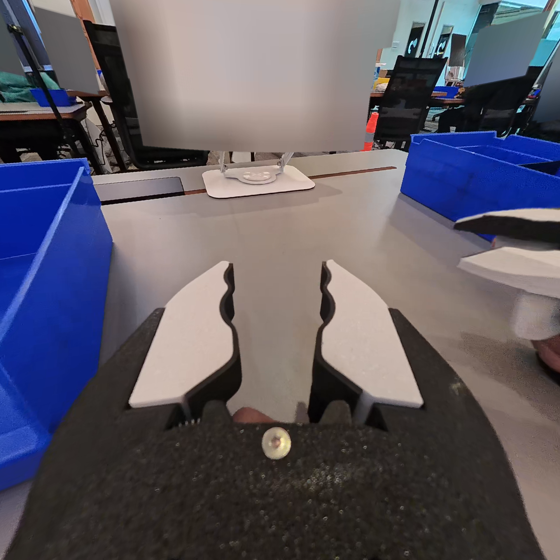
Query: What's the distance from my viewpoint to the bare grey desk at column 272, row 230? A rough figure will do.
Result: Around 362 millimetres.
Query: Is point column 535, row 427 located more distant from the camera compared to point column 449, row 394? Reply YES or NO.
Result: YES
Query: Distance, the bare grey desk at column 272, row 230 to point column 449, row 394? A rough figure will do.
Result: Roughly 323 millimetres.
